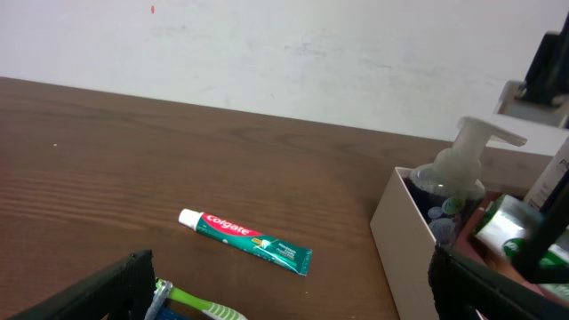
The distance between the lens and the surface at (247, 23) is 0.510 m.
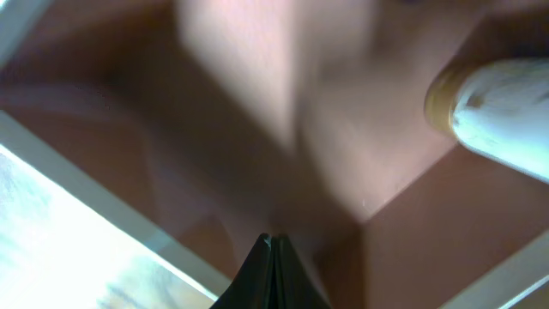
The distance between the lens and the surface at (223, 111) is 0.168 m.
